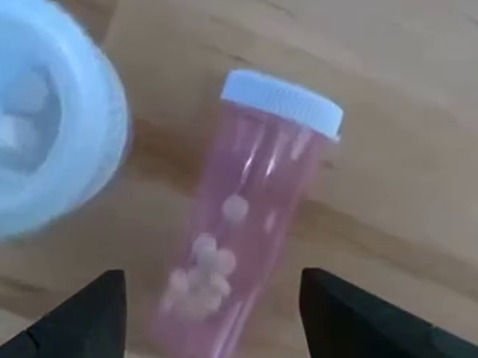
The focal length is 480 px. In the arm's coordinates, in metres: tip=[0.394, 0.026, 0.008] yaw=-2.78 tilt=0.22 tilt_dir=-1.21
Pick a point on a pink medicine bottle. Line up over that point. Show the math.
Pink medicine bottle: at (281, 120)
Where the gripper would land: (215, 269)
Gap right in the picture ≈ 0.016 m
Gap up in the picture ≈ 0.039 m
Picture right, in the arm's axes = (cos(yaw), sin(yaw)) = (cos(-2.78), sin(-2.78)) = (-0.935, -0.354)
Picture up, in the arm's axes = (-sin(yaw), cos(yaw)) = (0.354, -0.935)
Move = gap right × picture right + gap up × picture up = 0.016 × (-0.935, -0.354) + 0.039 × (0.354, -0.935) = (-0.001, -0.042) m
Goal = tip + move = (0.394, 0.026) + (-0.001, -0.042) = (0.393, -0.016) m
Distance to move = √((-0.001)² + (-0.042)²) = 0.042 m
Lined up already (within 0.02 m)? 0.042 ≥ 0.02, so no
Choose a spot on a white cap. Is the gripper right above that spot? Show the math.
White cap: at (259, 91)
Where the gripper would land: (215, 269)
Gap right in the picture ≈ 0.008 m
Gap up in the picture ≈ 0.045 m
Picture right, in the arm's axes = (cos(yaw), sin(yaw)) = (cos(-2.78), sin(-2.78)) = (-0.935, -0.354)
Picture up, in the arm's axes = (-sin(yaw), cos(yaw)) = (0.354, -0.935)
Move = gap right × picture right + gap up × picture up = 0.008 × (-0.935, -0.354) + 0.045 × (0.354, -0.935) = (0.008, -0.045) m
Goal = tip + move = (0.394, 0.026) + (0.008, -0.045) = (0.402, -0.019) m
Distance to move = √(0.008² + (-0.045)²) = 0.046 m
Lined up (within 0.02 m)? 0.046 ≥ 0.02, so no
